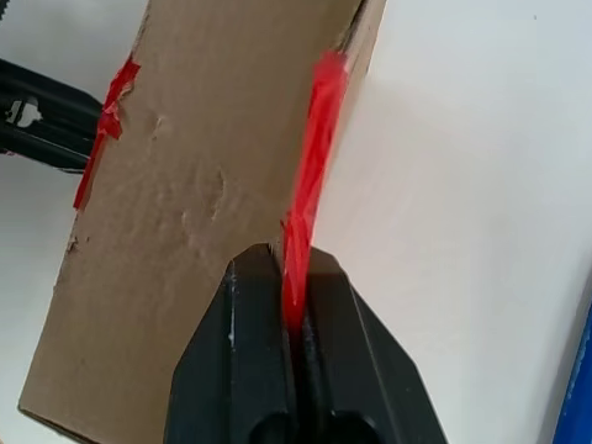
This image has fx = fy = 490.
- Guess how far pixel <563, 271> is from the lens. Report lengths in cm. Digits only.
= 21.3
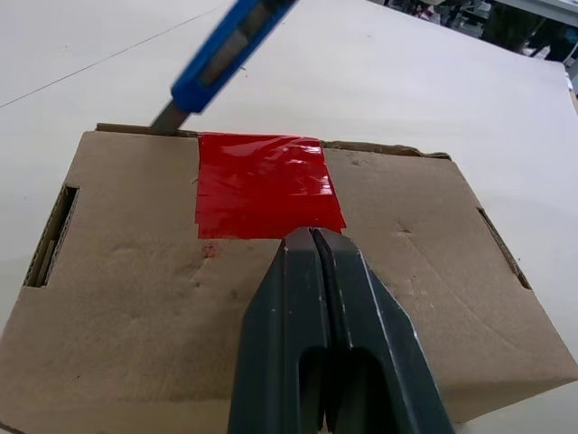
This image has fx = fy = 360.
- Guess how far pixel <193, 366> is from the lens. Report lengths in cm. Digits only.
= 7.7
